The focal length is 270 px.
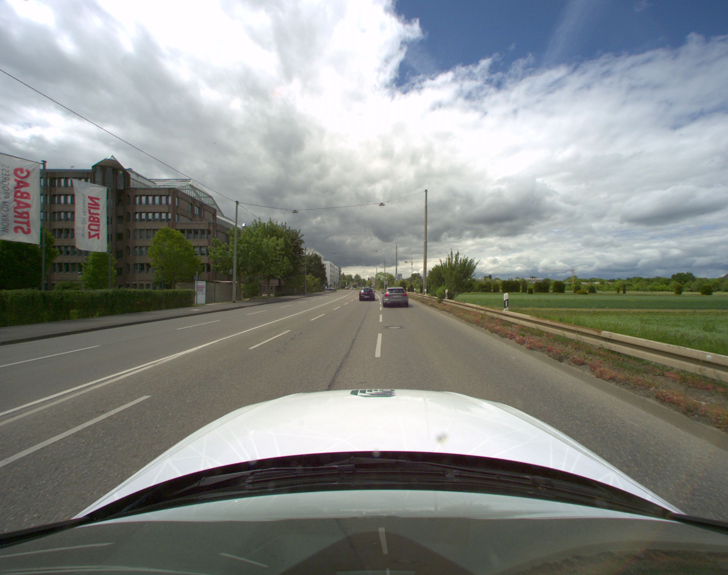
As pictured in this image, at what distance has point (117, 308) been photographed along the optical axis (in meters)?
15.7

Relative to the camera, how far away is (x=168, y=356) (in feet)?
20.0

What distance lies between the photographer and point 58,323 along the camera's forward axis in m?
11.7

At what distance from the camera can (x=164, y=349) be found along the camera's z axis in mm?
6805

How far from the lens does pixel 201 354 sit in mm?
6240

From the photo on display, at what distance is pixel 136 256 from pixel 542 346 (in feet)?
204

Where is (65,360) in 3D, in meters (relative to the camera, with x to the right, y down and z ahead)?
(-6.80, 1.64, 6.10)

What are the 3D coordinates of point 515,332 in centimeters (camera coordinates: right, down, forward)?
(374, 117, 694)

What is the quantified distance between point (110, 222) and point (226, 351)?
1687 centimetres

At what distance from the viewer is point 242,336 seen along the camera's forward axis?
844cm

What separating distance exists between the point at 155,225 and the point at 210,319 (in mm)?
46722

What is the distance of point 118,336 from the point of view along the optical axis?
928cm

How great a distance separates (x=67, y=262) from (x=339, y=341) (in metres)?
66.5

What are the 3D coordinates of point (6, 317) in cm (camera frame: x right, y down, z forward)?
(-1466, 129, 1102)

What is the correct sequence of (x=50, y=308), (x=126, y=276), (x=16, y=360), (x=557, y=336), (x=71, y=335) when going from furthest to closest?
(x=126, y=276), (x=50, y=308), (x=71, y=335), (x=16, y=360), (x=557, y=336)

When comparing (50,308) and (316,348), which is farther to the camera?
(50,308)

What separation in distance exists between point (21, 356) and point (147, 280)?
5166 centimetres

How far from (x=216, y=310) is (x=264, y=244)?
20579mm

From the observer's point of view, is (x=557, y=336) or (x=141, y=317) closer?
(x=557, y=336)

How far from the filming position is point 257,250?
3237 cm

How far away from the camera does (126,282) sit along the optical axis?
4819 centimetres

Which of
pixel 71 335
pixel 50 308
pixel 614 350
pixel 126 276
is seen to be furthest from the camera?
pixel 126 276

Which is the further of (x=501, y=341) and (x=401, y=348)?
(x=501, y=341)
